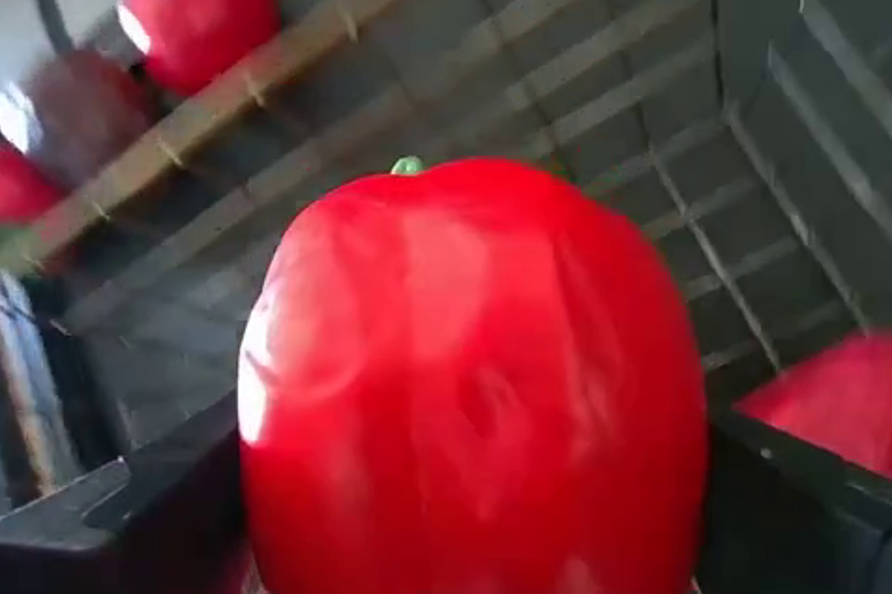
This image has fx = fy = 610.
**How far off is the bright red bell pepper at x=467, y=401 from the hand's fingertips?**
Around 4.0 cm

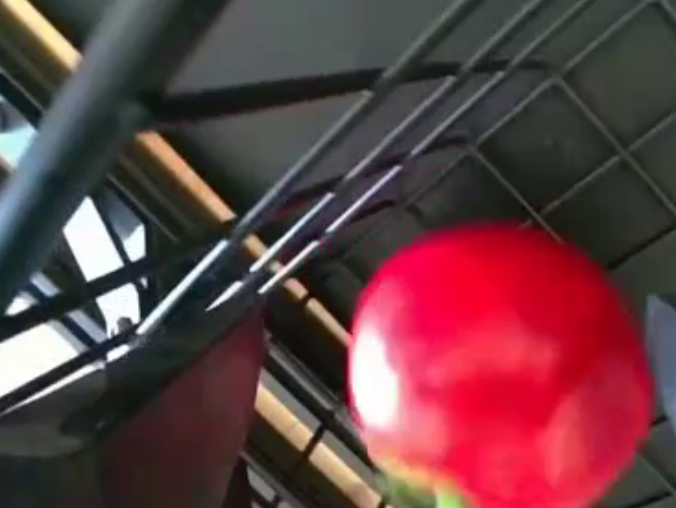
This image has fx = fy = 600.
**How far off is the round red tomato at x=499, y=374 from the hand's fingertips?**
Around 2.2 cm

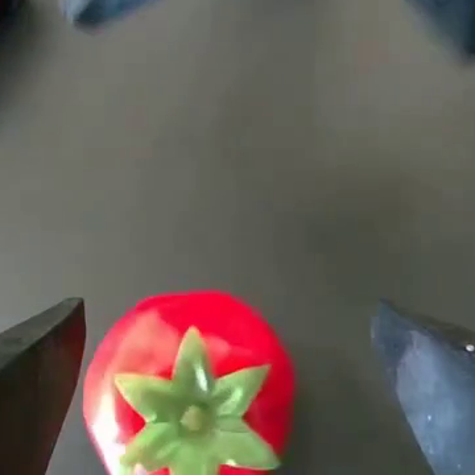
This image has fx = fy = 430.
**How far off is the glossy red tomato at x=189, y=404 from the hand's fingertips?**
Around 2.5 cm

